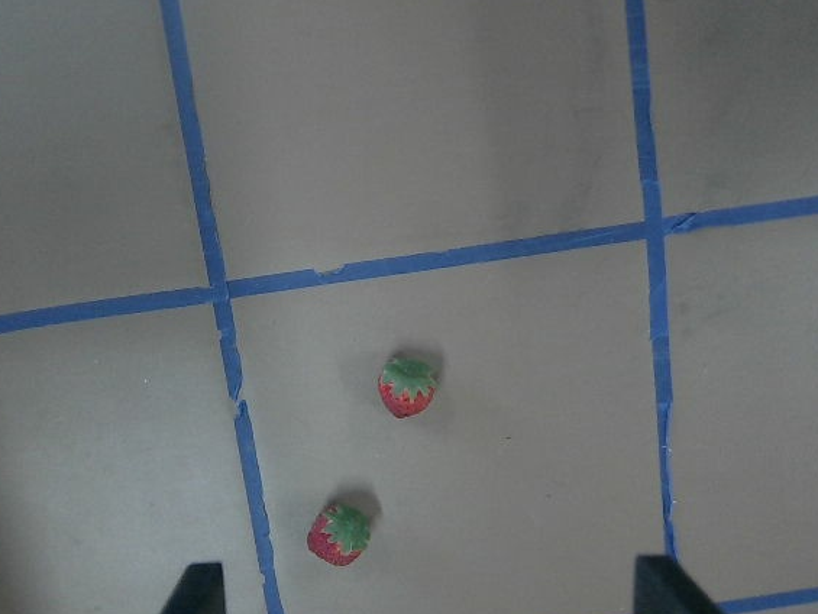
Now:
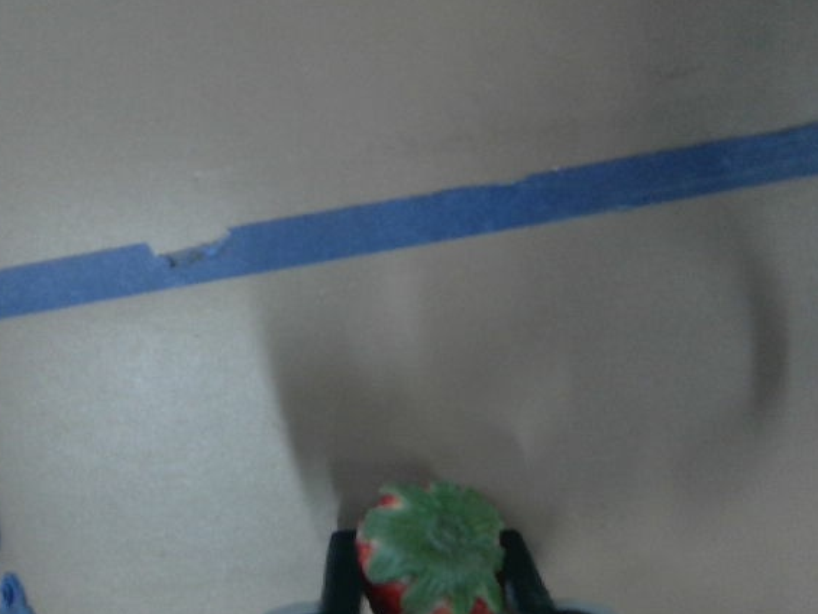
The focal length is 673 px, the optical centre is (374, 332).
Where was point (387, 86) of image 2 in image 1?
[400, 218]
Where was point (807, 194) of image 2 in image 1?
[547, 259]
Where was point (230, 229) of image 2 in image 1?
[344, 264]
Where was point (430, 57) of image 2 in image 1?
[415, 209]
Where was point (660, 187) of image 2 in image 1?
[495, 255]
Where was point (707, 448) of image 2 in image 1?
[518, 354]
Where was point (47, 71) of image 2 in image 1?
[286, 209]
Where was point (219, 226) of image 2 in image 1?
[340, 263]
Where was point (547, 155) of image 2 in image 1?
[455, 243]
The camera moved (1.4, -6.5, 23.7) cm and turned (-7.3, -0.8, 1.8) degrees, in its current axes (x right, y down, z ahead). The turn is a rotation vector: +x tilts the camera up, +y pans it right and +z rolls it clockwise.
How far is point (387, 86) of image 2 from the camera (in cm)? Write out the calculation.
Same point in image 1: (400, 218)
Lens distortion: small
Without the rotation = (400, 218) rotated by (7.3, 0.8, -1.8) degrees = (405, 126)
Disparity in y = 126 - 86 = 40 px
Pixels from centre = 126 - 332 = -206 px
Depth = (focal length * move down - pixels from centre * move ahead) / disparity = (673 * (-6.5) - (-206) * 23.7) / 40 = (-4374.5 - (-4882.2)) / 40 = 507.7 / 40 = 12.7 cm
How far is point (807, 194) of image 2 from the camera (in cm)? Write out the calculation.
Same point in image 1: (547, 259)
Lens distortion: small
Without the rotation = (547, 259) rotated by (7.3, 0.8, -1.8) degrees = (557, 164)
Disparity in x = 557 - 807 = -250 px
Pixels from centre = 557 - 374 = 183 px
Depth = (focal length * move right - pixels from centre * move ahead) / disparity = (673 * 1.4 - 183 * 23.7) / (-250) = (942.2 - 4337.1) / (-250) = -3394.9 / (-250) = 13.6 cm
